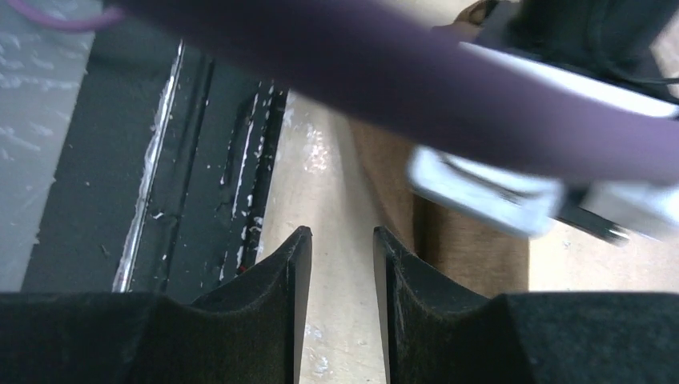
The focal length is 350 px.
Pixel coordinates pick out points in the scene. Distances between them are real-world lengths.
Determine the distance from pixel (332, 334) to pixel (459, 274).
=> 9 cm
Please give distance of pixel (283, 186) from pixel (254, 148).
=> 3 cm
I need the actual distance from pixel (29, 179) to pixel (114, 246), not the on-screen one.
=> 6 cm
